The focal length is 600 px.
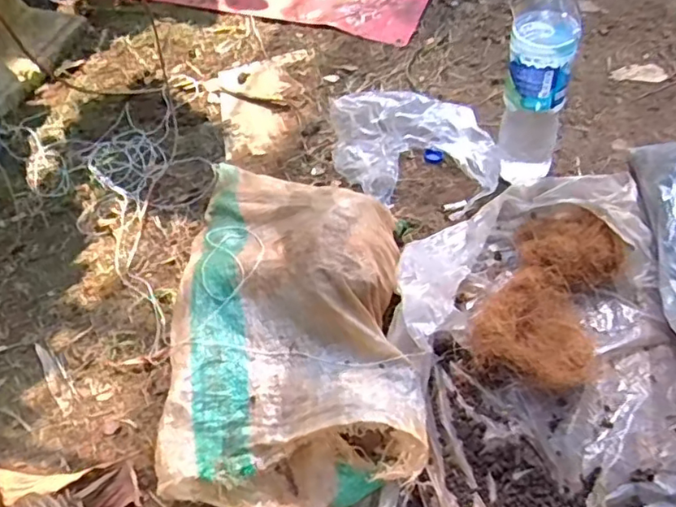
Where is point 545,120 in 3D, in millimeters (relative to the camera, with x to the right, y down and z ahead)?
(305, -195, 874)

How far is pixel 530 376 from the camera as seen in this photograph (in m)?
0.675

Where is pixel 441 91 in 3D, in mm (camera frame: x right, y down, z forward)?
(192, -300, 1104)

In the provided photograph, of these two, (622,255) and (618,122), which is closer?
(622,255)

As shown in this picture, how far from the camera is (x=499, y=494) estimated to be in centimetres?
65.6

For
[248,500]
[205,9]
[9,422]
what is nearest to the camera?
[248,500]

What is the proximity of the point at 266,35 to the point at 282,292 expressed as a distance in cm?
68.9

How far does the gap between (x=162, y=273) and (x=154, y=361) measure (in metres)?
0.147

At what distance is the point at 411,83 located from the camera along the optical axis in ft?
3.621

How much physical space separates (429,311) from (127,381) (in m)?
0.393

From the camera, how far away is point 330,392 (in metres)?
0.652

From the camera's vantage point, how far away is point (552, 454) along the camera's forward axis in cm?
68.0

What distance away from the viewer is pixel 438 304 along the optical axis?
0.721 meters

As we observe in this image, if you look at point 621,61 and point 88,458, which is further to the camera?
point 621,61

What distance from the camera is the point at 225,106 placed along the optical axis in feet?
3.553

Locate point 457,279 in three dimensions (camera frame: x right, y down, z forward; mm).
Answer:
(161, 35, 807)

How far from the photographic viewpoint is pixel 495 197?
0.915m

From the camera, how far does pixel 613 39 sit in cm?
113.7

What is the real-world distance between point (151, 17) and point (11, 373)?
2.698 ft

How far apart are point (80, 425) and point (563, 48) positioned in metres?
0.765

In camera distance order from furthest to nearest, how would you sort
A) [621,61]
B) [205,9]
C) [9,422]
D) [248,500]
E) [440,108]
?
[205,9]
[621,61]
[440,108]
[9,422]
[248,500]

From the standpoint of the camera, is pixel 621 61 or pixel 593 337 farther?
pixel 621 61

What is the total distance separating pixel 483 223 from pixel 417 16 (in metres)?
0.584
